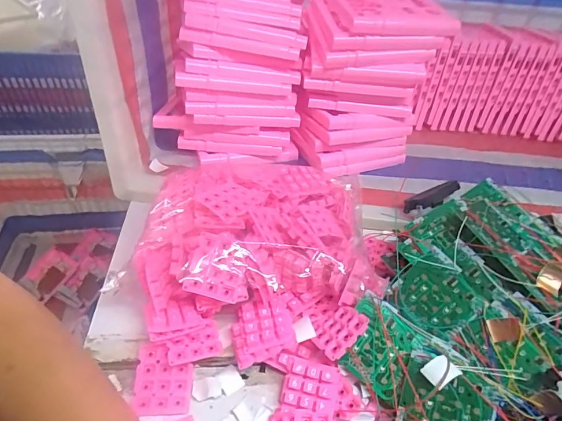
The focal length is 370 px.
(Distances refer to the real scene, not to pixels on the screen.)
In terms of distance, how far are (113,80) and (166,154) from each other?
6.38 inches

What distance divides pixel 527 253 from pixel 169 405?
15.44 inches

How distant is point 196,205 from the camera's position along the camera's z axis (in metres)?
0.39

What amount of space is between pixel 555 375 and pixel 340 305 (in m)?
0.18

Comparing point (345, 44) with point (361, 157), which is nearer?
point (345, 44)

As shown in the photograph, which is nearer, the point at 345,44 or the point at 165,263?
the point at 165,263

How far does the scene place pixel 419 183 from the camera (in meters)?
0.60

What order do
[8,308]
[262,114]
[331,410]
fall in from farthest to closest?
[262,114] > [331,410] > [8,308]

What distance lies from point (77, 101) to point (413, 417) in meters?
1.90

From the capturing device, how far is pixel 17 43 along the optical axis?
1552 millimetres

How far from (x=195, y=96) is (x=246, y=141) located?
0.333 feet

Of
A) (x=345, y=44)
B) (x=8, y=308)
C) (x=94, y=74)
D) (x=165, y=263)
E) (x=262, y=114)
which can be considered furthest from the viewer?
(x=262, y=114)

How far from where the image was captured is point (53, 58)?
1.71 metres

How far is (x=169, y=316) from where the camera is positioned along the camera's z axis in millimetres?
356

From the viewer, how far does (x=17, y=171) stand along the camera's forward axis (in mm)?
1124

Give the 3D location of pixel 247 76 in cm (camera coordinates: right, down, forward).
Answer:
(-4.7, -18.8, 52.4)

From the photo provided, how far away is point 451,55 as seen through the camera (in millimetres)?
655

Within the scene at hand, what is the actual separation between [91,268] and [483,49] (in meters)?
1.22

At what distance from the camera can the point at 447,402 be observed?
1.047 feet

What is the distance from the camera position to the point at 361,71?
0.52m

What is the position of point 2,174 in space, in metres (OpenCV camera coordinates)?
(-0.834, -0.106, 1.116)

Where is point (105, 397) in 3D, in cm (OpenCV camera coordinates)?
(-12.4, 13.2, 26.4)

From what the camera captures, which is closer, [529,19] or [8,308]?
[8,308]
